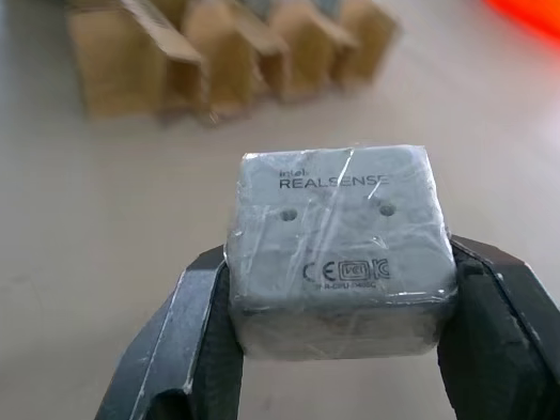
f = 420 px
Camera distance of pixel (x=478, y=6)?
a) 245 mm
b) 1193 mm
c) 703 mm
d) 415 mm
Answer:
d
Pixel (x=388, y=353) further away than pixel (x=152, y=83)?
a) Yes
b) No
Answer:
b
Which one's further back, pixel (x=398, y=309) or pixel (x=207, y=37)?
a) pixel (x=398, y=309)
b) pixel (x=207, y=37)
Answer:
b
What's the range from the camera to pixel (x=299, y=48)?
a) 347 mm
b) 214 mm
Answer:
b
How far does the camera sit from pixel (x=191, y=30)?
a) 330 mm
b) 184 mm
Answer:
b
